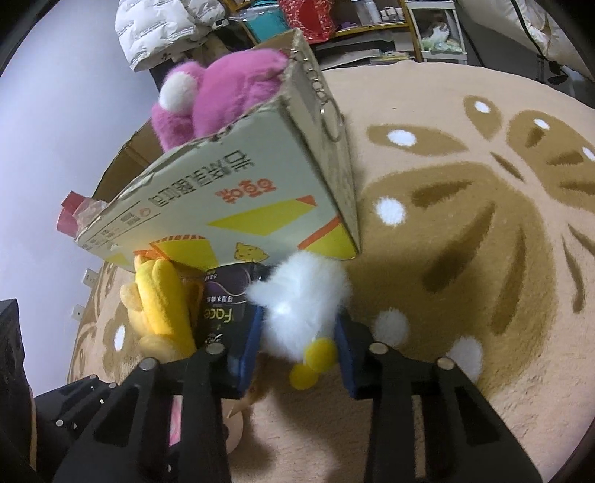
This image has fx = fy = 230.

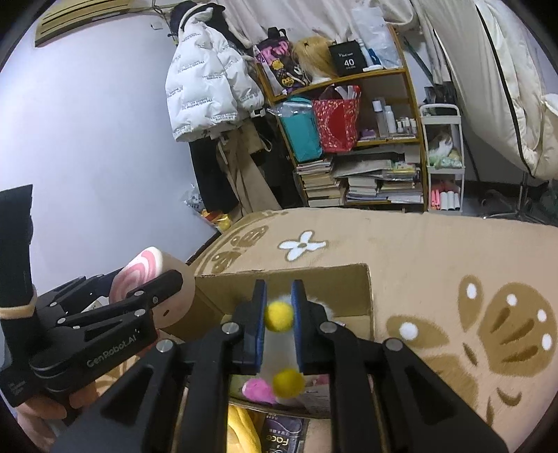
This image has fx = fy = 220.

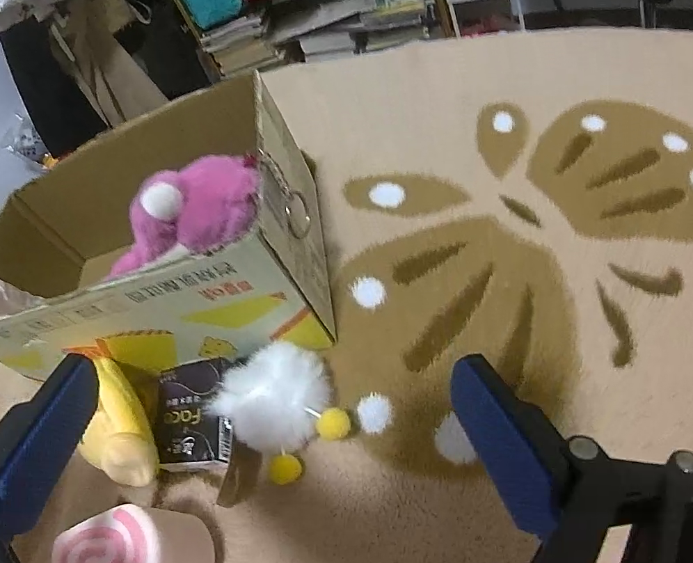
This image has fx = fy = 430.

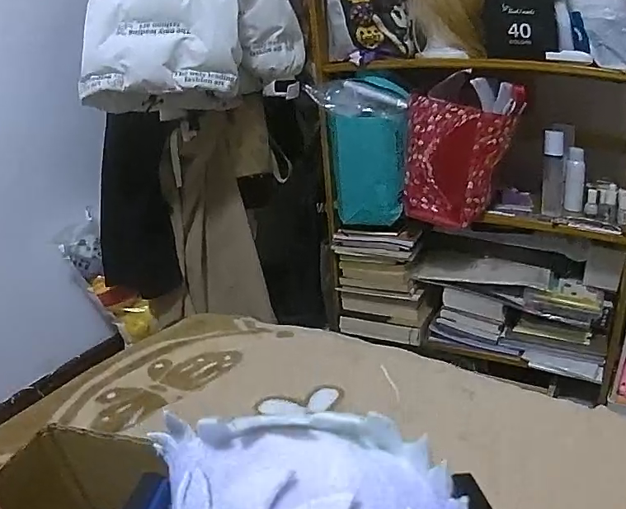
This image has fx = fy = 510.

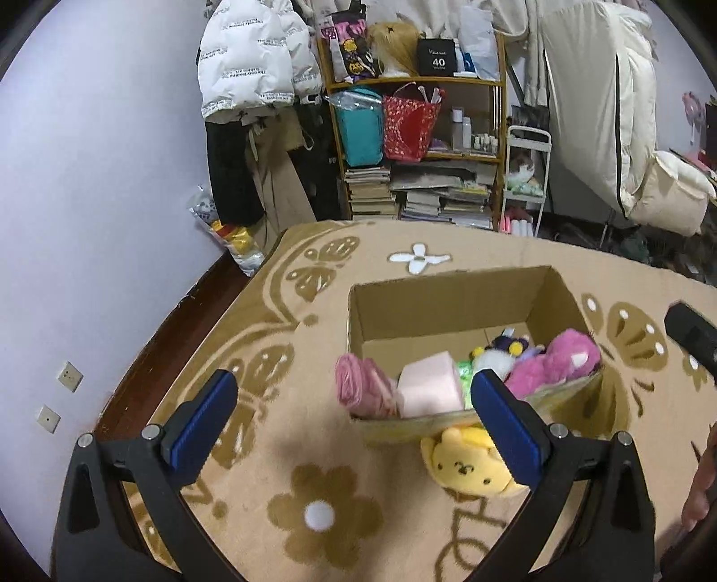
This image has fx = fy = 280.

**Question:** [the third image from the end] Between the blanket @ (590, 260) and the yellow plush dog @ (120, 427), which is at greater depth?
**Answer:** the blanket

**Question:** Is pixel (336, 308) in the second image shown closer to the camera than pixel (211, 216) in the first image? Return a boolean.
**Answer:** false

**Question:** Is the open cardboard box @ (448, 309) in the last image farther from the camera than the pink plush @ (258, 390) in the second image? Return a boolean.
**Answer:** true

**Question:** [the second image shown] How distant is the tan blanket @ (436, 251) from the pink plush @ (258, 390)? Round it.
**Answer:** ~0.35 m

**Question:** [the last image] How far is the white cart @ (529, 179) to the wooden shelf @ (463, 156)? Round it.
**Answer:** ~0.31 m

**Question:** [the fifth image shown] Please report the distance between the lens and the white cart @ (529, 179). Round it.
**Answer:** ~0.93 m

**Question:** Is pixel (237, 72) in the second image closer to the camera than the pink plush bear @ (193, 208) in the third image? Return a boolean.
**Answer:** false

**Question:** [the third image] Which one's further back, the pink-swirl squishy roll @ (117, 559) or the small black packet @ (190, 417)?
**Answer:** the small black packet

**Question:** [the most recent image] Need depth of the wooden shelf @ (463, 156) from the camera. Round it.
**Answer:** ~0.96 m

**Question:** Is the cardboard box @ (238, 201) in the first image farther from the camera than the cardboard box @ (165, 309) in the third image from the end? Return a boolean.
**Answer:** false

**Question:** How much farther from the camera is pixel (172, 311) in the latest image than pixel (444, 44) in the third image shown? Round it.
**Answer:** 0.60 m

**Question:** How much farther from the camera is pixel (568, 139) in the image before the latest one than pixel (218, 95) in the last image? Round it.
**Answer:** 0.39 m

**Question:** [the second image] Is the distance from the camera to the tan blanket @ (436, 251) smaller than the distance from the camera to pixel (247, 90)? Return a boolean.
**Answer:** true

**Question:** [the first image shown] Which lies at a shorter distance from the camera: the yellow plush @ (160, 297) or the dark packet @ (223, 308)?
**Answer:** the yellow plush

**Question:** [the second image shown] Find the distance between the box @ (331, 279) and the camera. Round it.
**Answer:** ~0.22 m

